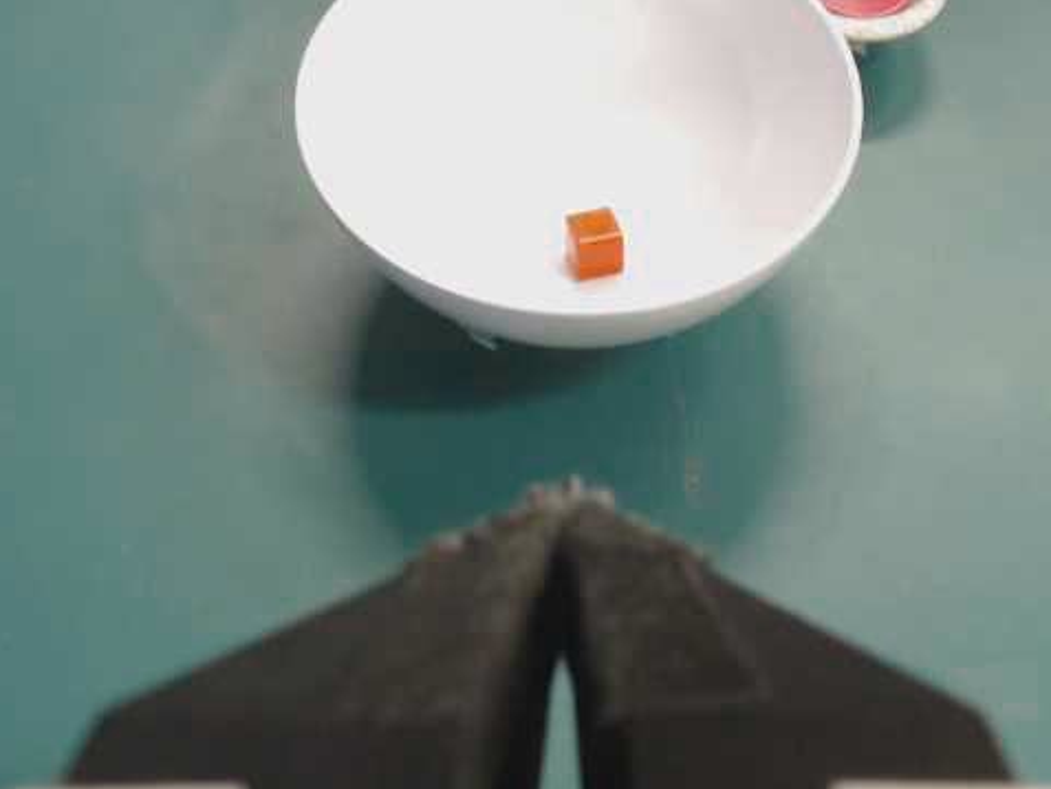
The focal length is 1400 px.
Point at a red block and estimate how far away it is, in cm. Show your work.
Position in the image: (593, 241)
Edge pixels: (596, 210), (596, 278)
Size in pixels = 278 - 210 = 68 px
Actual size ~ 1.6 cm
Distance from the camera = focal length * actual size / size in pixels = 1400 * 1.6 / 68 = 32.9 cm
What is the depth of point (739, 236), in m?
0.318
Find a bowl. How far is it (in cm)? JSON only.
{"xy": [468, 93], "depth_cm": 34.4}
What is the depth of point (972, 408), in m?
0.317
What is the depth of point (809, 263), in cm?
33.8
